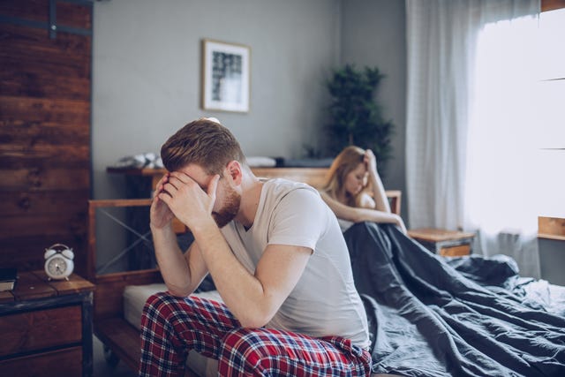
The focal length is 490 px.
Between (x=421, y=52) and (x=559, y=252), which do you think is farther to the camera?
(x=421, y=52)

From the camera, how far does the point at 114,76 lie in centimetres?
328

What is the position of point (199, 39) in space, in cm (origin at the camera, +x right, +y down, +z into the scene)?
(-63, -112, 367)

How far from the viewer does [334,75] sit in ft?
13.9

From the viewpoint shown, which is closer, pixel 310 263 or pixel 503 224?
pixel 310 263

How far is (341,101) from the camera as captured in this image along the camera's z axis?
4184mm

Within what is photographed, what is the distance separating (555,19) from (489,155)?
3.14 feet

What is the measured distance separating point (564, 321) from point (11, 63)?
9.95 ft

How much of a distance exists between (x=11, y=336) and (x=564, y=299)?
2230 millimetres

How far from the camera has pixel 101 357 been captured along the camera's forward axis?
2.44m

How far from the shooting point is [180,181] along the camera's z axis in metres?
1.30

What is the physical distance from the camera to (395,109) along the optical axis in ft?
13.7

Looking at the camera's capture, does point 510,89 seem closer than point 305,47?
Yes

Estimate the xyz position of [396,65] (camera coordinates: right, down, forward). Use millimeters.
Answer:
(970, -1041, 4148)

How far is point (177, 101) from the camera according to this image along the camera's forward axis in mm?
3572

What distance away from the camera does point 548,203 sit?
320 centimetres

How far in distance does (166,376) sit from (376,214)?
1.58m

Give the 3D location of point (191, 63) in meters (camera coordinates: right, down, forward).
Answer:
(-0.68, -0.93, 3.63)

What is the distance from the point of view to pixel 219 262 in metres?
1.17

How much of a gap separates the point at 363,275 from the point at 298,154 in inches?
82.7

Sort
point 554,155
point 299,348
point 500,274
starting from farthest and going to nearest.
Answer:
point 554,155 > point 500,274 > point 299,348

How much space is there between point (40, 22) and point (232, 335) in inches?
101

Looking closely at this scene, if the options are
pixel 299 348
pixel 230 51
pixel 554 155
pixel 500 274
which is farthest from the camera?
pixel 230 51
